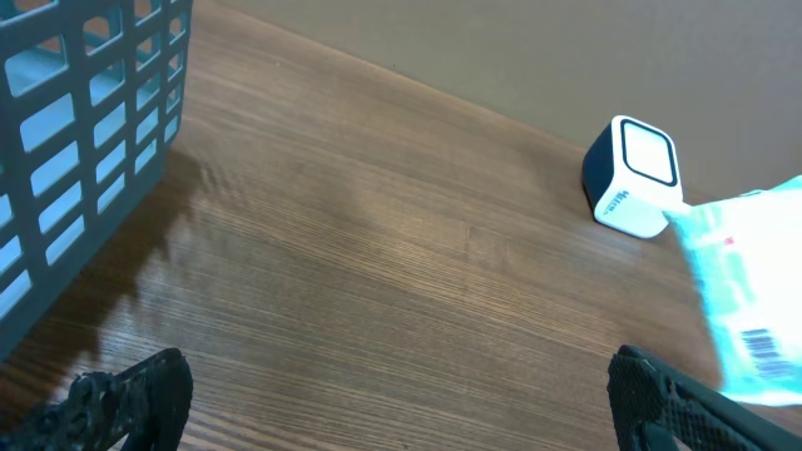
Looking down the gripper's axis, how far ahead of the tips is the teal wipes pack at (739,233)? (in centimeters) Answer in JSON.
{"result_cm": 12.9}
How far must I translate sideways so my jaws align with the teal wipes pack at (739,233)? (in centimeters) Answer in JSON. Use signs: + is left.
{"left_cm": -18.8}
